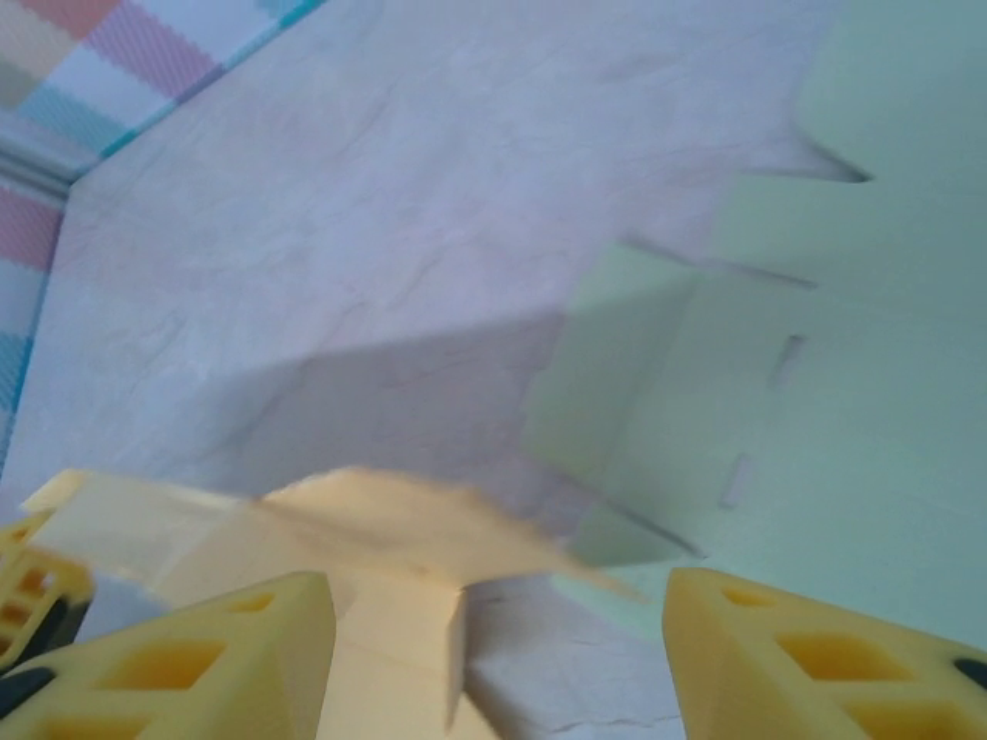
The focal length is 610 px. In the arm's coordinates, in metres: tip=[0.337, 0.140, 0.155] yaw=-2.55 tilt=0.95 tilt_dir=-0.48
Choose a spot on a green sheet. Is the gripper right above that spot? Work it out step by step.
Green sheet: at (865, 310)
Going straight down, the gripper lands at: (729, 590)
Offset right in the image ≈ 0.057 m
Offset up in the image ≈ 0.088 m
Image right, in the arm's axes = (cos(yaw), sin(yaw)) = (cos(-2.55), sin(-2.55)) = (-0.830, -0.558)
Image up, in the arm's axes = (-sin(yaw), cos(yaw)) = (0.558, -0.830)
Move = offset right × image right + offset up × image up = 0.057 × (-0.830, -0.558) + 0.088 × (0.558, -0.830) = (0.002, -0.105) m
Goal = tip + move = (0.337, 0.140) + (0.002, -0.105) = (0.339, 0.035) m
Length of the move = √(0.002² + (-0.105)²) = 0.105 m
Lined up (within 0.02 m)? 0.105 ≥ 0.02, so no
